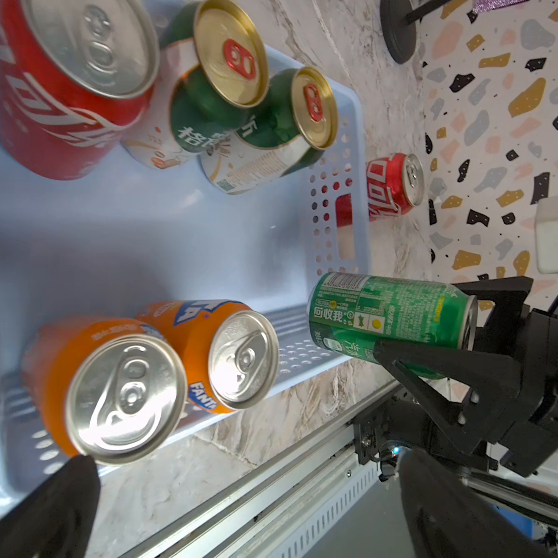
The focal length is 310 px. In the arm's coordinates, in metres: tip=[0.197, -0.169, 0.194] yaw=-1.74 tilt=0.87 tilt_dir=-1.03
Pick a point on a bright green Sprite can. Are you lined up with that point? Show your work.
Bright green Sprite can: pixel (387, 315)
Spot straight below the gripper: (151, 413)
Gap right in the picture ~ 0.150 m
Gap up in the picture ~ 0.041 m
Picture right, in the arm's axes = (cos(yaw), sin(yaw)) = (cos(-1.74), sin(-1.74)) = (-0.168, -0.986)
Picture up, in the arm's axes = (-sin(yaw), cos(yaw)) = (0.986, -0.168)
Move = gap right * picture right + gap up * picture up = 0.150 * (-0.168, -0.986) + 0.041 * (0.986, -0.168) = (0.015, -0.155) m
Target = tip + move = (0.197, -0.169) + (0.015, -0.155) = (0.212, -0.324) m
Length of the move = sqrt(0.015**2 + (-0.155)**2) = 0.156 m
Lined up (within 0.02 m)? 0.156 >= 0.02, so no
